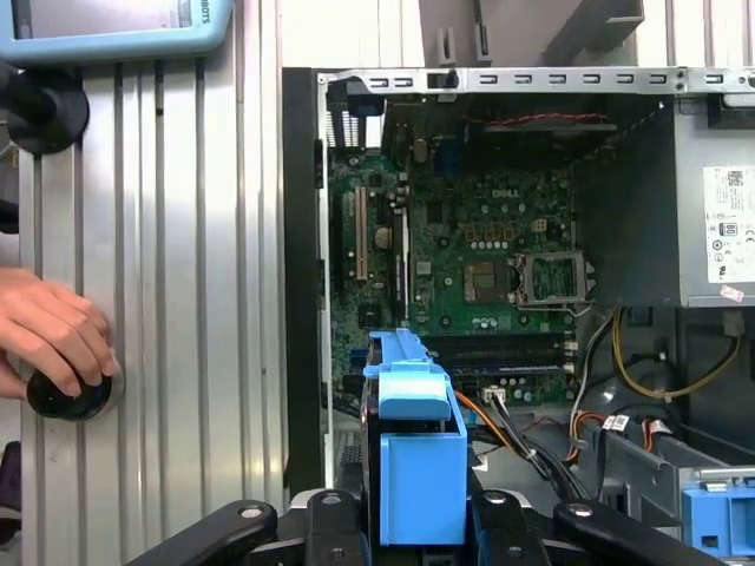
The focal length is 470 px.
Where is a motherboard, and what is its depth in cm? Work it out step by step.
Position in the image: (454, 256)
Endpoints: (456, 166), (460, 387)
Size in the image = sqrt((460 - 456)^2 + (387 - 166)^2) = 221 px
Real size: about 20.7 cm
Distance = focal length * real size / size in the image = 470 * 20.7 / 221 = 44.0 cm
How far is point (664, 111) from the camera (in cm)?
31.9
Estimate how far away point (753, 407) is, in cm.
36.1
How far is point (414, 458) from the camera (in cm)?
11.4
